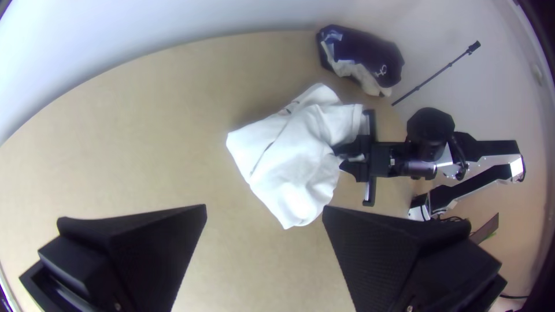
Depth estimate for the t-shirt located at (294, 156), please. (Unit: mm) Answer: Somewhere near 271mm.
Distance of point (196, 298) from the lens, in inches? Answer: 8in from the camera.
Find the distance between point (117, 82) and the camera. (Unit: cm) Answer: Roughly 27cm from the viewpoint.
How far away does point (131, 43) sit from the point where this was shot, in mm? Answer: The camera is 341mm from point (131, 43).
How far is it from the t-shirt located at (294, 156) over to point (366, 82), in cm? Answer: About 44cm apart.
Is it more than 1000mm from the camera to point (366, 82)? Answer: no
